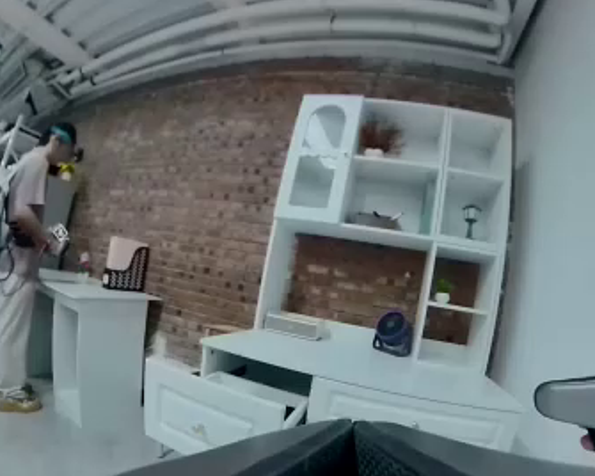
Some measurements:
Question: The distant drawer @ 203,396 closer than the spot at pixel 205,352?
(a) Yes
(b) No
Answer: a

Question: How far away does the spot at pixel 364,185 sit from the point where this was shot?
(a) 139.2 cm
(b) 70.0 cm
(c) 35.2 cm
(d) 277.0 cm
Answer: a

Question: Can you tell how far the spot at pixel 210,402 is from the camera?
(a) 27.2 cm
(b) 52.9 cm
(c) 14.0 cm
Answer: b

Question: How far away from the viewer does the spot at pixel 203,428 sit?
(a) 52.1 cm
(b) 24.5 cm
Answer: a

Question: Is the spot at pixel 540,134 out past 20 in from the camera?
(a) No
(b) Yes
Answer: b

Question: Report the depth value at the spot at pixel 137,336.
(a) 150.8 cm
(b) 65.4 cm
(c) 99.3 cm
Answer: a

